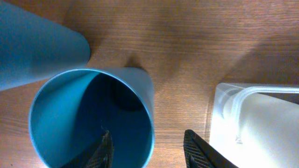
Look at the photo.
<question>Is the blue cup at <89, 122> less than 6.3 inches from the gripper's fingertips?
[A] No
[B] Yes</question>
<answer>[B] Yes</answer>
